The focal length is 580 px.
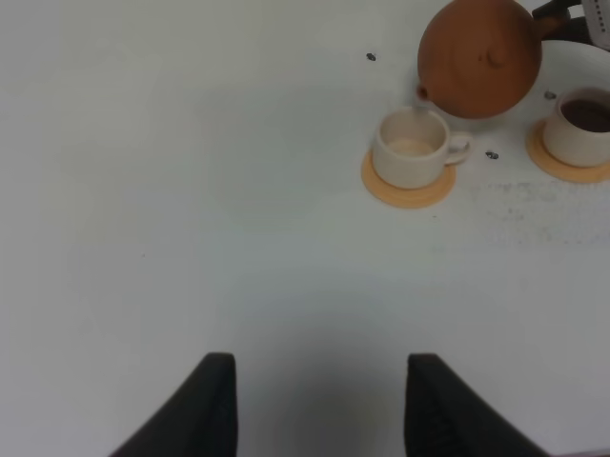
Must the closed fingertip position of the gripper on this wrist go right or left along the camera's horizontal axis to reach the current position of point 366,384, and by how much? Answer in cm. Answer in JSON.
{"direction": "right", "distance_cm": 3.2}

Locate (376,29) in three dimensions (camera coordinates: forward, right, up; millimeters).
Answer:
(547, 63, 191)

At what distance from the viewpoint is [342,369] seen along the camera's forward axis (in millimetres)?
373

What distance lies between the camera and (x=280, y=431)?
1.175ft

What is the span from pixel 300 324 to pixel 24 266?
0.651ft

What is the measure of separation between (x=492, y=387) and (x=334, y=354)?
0.332ft

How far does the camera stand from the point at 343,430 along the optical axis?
0.357m

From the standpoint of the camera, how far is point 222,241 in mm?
420

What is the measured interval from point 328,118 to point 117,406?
273 mm

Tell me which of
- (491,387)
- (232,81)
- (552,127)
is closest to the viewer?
(491,387)

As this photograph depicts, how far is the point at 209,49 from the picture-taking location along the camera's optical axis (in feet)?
1.746

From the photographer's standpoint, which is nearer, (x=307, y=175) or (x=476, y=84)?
(x=476, y=84)

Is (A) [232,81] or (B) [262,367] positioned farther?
(A) [232,81]

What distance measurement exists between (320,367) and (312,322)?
0.103ft

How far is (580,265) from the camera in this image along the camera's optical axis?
410 millimetres

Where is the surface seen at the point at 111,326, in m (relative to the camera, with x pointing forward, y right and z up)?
(0.385, -0.131, -0.062)

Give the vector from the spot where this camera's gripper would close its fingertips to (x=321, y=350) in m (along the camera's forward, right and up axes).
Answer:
(0.256, 0.004, -0.048)

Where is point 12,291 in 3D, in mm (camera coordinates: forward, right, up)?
(398, -202, -40)

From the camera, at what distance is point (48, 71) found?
517mm

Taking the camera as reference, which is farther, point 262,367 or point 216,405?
point 262,367

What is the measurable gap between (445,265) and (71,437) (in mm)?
267

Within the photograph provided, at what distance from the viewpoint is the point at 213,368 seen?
109mm

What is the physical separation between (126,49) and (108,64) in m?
0.024

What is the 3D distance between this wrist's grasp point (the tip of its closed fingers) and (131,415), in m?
0.271

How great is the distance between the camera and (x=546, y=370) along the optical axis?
0.373m

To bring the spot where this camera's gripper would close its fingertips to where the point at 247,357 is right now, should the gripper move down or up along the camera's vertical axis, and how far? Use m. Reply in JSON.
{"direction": "down", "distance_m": 0.051}

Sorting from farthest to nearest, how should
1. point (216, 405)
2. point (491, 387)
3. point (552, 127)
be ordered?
point (552, 127)
point (491, 387)
point (216, 405)
